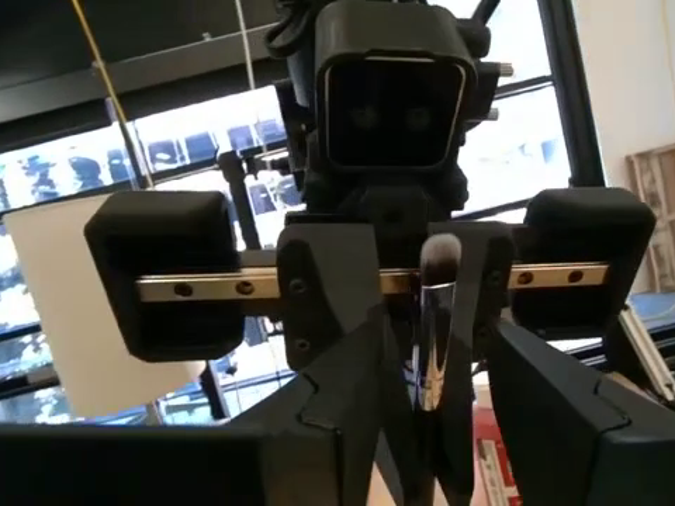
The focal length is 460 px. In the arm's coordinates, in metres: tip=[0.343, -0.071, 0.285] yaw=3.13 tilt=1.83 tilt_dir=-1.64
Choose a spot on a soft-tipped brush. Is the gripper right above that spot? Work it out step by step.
Soft-tipped brush: pixel (433, 316)
Where the gripper would land: (436, 347)
Error right in the picture ≈ 0.001 m
Error up in the picture ≈ -0.001 m
Picture right, in the arm's axes = (cos(yaw), sin(yaw)) = (cos(3.13), sin(3.13)) = (-1.000, 0.012)
Picture up, in the arm's axes = (-sin(yaw), cos(yaw)) = (-0.012, -1.000)
Move = error right × picture right + error up × picture up = 0.001 × (-1.000, 0.012) + (-0.001) × (-0.012, -1.000) = (-0.001, 0.001) m
New position = tip + move = (0.343, -0.071) + (-0.001, 0.001) = (0.342, -0.070) m
Length of the move = √((-0.001)² + 0.001²) = 0.001 m
Lined up (within 0.02 m)? 0.001 < 0.02, so yes
